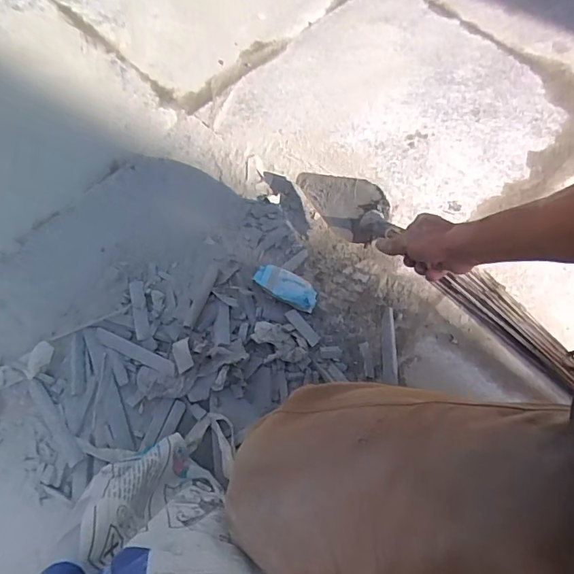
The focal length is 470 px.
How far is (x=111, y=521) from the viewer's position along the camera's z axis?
0.461 metres

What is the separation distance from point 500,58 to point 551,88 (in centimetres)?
12.1

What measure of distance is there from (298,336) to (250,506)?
0.342 metres

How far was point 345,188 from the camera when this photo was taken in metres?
0.770

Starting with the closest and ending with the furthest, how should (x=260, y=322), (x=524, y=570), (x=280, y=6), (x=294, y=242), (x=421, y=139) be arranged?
(x=524, y=570) → (x=260, y=322) → (x=294, y=242) → (x=421, y=139) → (x=280, y=6)

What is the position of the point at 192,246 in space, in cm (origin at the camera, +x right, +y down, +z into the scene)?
(-16.2, -7.0, 81.0)

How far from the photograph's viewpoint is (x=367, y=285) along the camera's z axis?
0.799m

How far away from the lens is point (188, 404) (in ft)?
2.294

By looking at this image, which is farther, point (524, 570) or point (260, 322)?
point (260, 322)

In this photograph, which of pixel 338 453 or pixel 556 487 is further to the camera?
pixel 338 453

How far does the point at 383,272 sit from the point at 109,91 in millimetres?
660

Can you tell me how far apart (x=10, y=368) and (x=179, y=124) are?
21.01 inches

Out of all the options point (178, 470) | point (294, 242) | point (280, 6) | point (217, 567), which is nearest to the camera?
point (217, 567)

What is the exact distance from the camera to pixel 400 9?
1050 mm

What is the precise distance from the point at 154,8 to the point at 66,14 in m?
0.193

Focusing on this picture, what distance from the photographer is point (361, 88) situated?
3.189 ft

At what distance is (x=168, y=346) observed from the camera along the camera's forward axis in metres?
0.730

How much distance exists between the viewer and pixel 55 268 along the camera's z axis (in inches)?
31.45

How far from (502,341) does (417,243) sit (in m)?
0.300

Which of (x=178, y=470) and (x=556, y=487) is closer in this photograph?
(x=556, y=487)

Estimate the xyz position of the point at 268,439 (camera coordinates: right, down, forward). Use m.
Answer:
(-0.017, 0.140, 0.435)

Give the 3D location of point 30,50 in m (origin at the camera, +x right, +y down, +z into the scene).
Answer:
(-0.538, -0.495, 0.987)

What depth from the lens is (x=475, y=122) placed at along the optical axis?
3.057 ft
